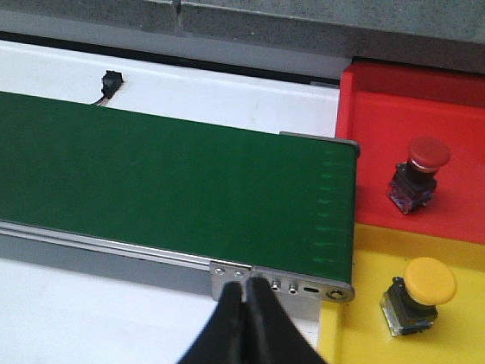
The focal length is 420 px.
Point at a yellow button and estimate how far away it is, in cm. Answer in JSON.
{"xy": [430, 280], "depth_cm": 31.8}
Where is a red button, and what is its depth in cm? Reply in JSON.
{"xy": [430, 153], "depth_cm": 39.3}
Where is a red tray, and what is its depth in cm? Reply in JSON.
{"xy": [393, 104], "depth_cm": 54.8}
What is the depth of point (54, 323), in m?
0.371
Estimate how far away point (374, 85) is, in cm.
54.9
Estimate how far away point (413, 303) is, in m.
0.331
